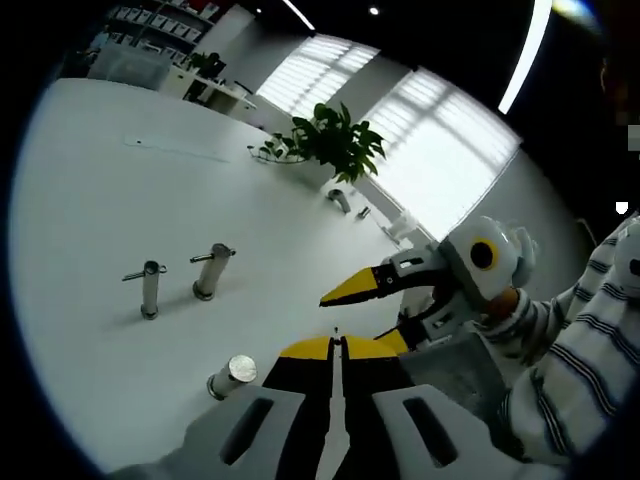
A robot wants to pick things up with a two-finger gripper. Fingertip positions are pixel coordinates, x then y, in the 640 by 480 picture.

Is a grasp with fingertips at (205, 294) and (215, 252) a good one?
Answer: Yes

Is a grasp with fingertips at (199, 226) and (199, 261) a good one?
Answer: No

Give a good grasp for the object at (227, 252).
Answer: [[182, 256], [237, 288]]

